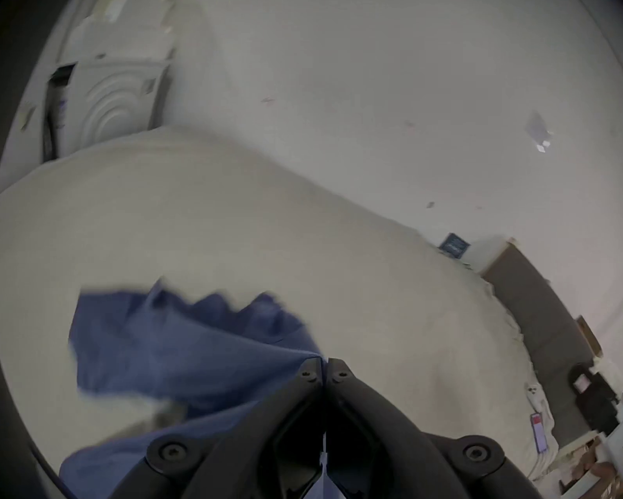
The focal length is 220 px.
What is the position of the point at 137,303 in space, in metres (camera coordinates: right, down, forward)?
(-0.253, 0.073, 0.250)

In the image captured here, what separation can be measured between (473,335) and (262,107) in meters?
1.31

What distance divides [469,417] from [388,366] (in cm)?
27.8

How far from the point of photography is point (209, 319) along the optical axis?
29.7 centimetres

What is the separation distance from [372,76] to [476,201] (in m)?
0.86

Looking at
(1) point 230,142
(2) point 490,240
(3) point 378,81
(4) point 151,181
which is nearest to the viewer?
(4) point 151,181

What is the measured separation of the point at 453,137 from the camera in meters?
0.86

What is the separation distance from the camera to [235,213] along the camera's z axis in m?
0.55

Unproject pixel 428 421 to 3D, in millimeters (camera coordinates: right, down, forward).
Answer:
(226, 337, 304)

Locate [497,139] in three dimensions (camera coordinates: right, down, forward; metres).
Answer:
(0.956, -0.604, 0.791)

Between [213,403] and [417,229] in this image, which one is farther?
[417,229]

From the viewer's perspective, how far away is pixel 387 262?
70.1 cm

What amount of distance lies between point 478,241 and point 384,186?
724mm

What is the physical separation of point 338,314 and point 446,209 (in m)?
1.00

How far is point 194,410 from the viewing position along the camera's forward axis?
18.7 centimetres

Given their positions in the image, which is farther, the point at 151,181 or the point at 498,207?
the point at 498,207

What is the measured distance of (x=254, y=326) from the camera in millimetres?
326

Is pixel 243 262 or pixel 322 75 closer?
pixel 243 262

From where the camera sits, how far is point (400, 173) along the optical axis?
101.6cm

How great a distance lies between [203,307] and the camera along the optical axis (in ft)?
1.01

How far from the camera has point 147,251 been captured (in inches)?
13.55

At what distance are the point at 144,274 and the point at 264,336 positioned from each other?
23.3cm

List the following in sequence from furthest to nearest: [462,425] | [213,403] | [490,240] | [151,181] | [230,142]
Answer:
[490,240], [230,142], [151,181], [462,425], [213,403]
